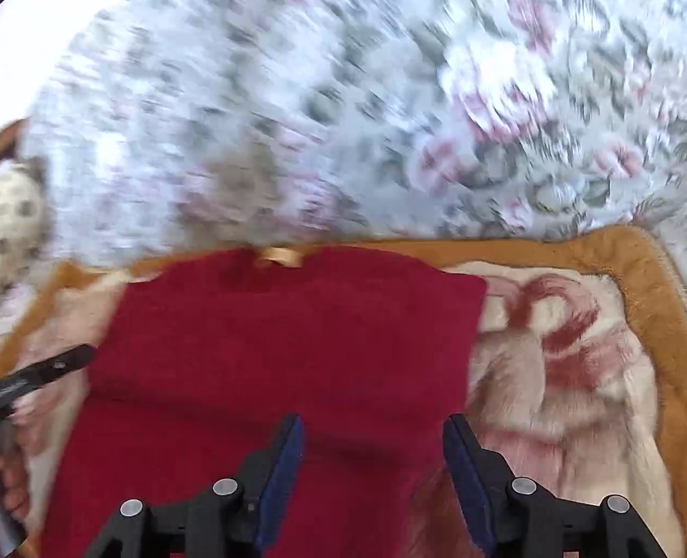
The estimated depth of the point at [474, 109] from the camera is 29.1 centimetres.
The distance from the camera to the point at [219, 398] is 23.6 centimetres.
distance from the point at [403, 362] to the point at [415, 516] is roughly 10.2 centimetres
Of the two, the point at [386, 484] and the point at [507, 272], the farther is the point at [507, 272].
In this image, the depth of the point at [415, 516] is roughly 14.8 centimetres.
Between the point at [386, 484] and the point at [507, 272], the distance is 21.9 centimetres.
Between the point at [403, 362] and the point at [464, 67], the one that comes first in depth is the point at [403, 362].
